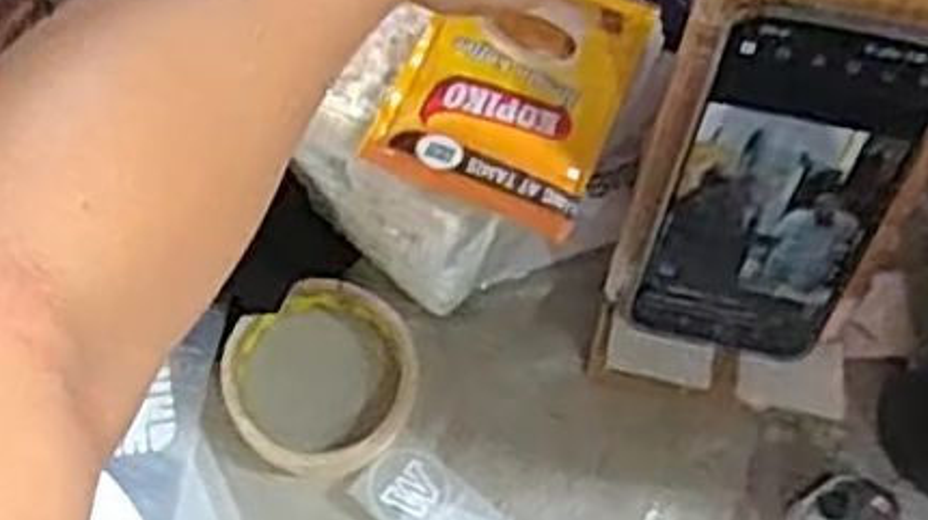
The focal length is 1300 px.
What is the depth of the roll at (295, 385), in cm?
61.4
